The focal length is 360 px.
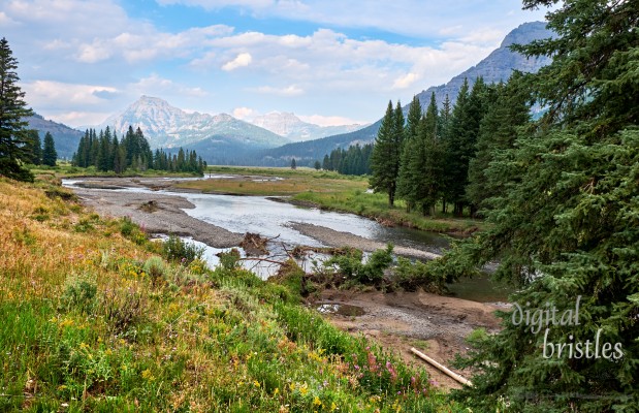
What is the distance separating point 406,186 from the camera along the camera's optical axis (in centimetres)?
4791

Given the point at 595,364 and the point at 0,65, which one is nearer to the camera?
the point at 595,364

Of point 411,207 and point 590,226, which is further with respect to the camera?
point 411,207

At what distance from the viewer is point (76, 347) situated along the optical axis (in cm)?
444

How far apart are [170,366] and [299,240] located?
90.2 ft

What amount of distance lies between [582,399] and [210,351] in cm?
513

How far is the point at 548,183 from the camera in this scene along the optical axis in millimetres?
5191

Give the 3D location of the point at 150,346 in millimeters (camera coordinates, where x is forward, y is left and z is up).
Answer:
(5344, 2527, -2088)

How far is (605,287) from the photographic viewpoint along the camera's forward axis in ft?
13.6

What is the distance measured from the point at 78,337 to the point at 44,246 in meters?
6.45

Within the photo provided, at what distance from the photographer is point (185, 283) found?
9.52 metres

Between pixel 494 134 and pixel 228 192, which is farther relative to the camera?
pixel 228 192

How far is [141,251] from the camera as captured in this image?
1374 centimetres

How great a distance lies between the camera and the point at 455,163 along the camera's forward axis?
4628 centimetres

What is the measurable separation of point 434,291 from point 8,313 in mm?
17745

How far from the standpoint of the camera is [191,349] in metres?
5.51

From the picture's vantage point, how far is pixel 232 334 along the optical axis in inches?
256

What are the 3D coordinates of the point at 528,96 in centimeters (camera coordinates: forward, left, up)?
(643, -375, 197)

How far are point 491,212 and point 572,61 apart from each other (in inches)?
99.8

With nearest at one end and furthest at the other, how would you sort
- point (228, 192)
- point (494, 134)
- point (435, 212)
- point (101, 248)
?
point (101, 248)
point (494, 134)
point (435, 212)
point (228, 192)

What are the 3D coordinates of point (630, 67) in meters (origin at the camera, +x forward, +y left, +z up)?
(4.60, -3.99, 1.78)

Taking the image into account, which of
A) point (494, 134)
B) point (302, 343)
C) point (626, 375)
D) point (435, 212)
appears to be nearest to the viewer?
point (626, 375)

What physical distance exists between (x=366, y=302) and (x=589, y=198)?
1413 centimetres
